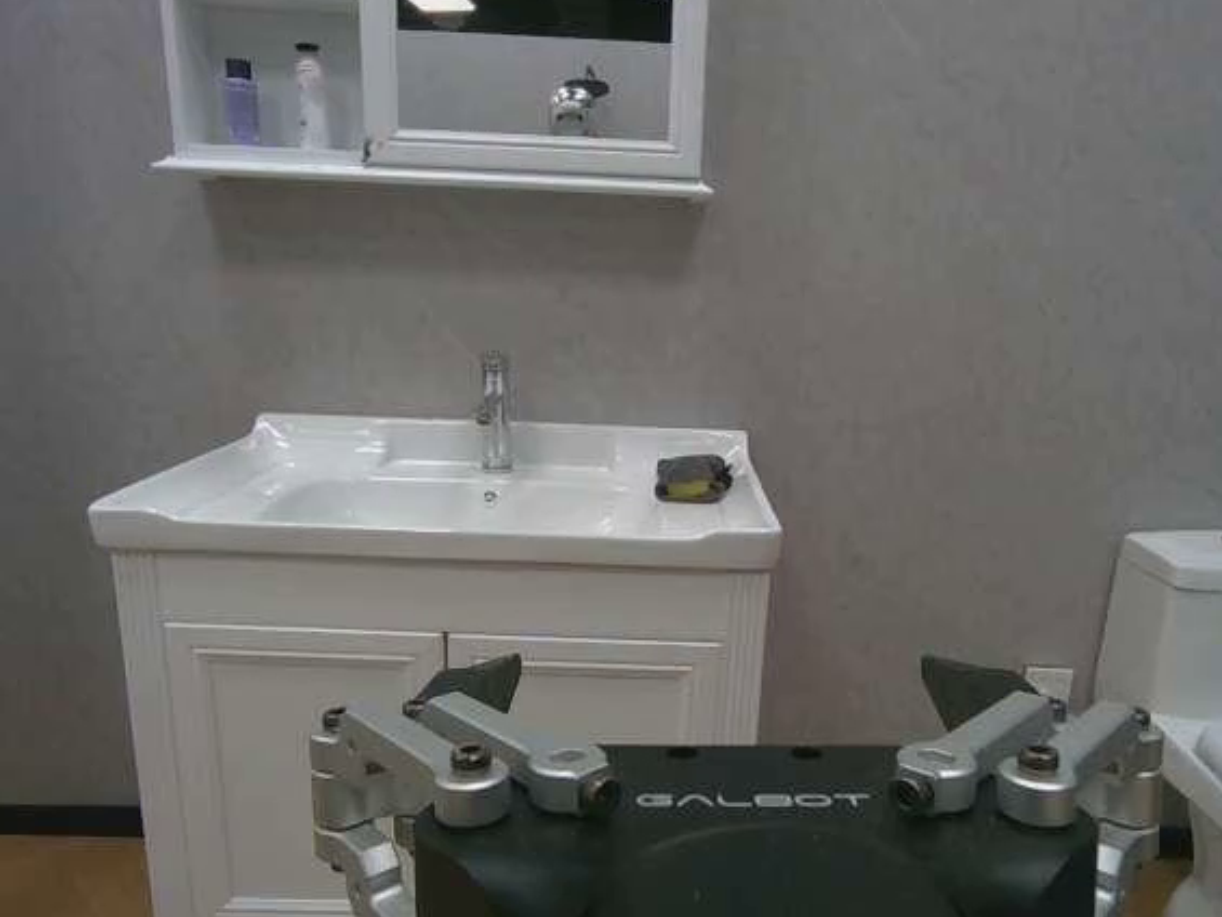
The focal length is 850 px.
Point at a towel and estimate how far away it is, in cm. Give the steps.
Pixel: (693, 479)
Endpoints: (656, 479), (732, 479)
Size in pixels = 732 - 656 = 76 px
Real size: about 11.2 cm
Depth = focal length * real size / size in pixels = 850 * 11.2 / 76 = 125.3 cm
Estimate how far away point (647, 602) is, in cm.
100.5
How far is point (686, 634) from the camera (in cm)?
101.6
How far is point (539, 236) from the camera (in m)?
1.344
